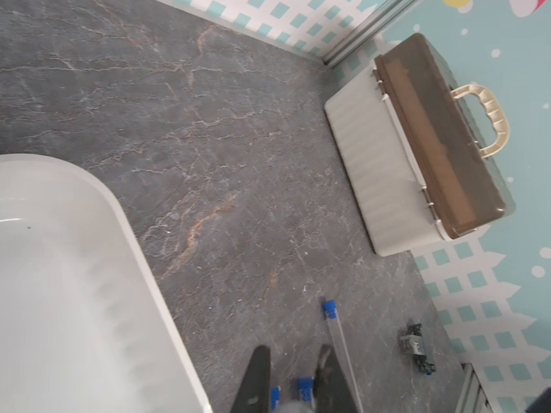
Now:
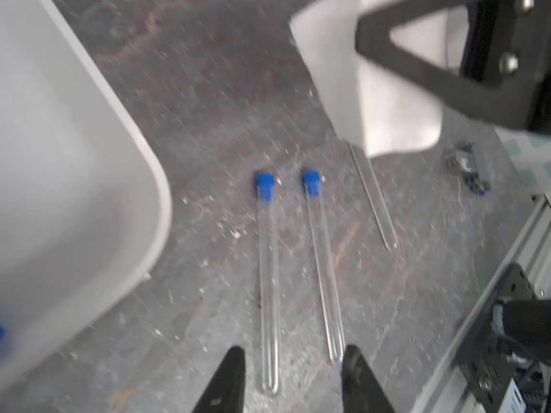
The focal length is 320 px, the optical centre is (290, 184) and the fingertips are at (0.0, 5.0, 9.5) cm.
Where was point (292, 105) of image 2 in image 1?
[291, 304]
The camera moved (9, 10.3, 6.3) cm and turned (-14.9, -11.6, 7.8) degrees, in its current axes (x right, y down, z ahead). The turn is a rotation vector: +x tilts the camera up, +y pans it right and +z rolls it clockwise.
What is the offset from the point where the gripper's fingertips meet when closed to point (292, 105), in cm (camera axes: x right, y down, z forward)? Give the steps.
Same point in image 1: (291, 304)
Lens distortion: small, but non-square pixels can throw off triangulation
Estimated depth: about 33.3 cm
Right of the camera: about 0.2 cm
Down from the camera: about -7.7 cm
From the fingertips = (right, down, depth) - fingertips = (0.2, -7.7, 33.3) - (0.0, 5.0, 9.5) = (0.2, -12.7, 23.8) cm
Between the fingers? no
